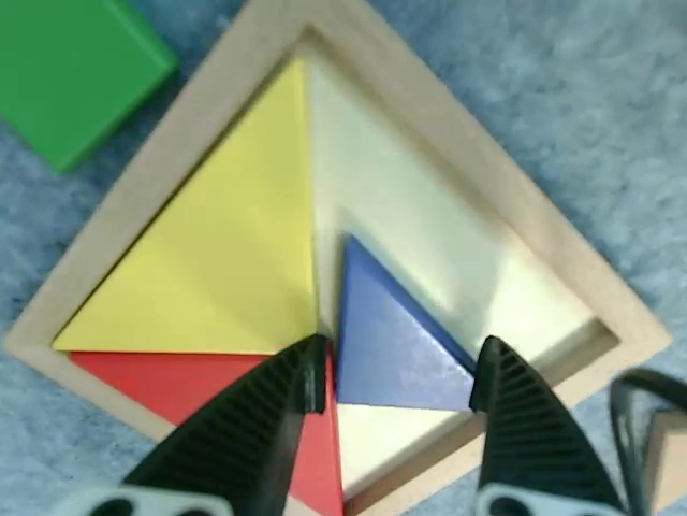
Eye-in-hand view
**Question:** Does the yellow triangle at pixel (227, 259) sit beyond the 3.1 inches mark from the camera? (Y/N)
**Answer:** Y

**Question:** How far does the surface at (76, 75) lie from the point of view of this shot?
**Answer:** From the lens, the surface at (76, 75) is about 4 inches away.

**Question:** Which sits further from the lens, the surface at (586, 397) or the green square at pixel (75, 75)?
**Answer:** When the green square at pixel (75, 75) and the surface at (586, 397) are compared by camera distance, the farther is the surface at (586, 397).

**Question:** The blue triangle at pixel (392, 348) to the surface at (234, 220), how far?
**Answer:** Between the blue triangle at pixel (392, 348) and the surface at (234, 220), the distance is 2 inches.

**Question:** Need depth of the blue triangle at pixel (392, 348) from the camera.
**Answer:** The distance between the camera and the blue triangle at pixel (392, 348) comes out to 5 inches.

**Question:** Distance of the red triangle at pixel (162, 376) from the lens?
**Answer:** Measured from the camera, the red triangle at pixel (162, 376) is 5 inches away.

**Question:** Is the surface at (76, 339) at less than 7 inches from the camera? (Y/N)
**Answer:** Y

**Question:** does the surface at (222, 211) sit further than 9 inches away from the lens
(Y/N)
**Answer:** N

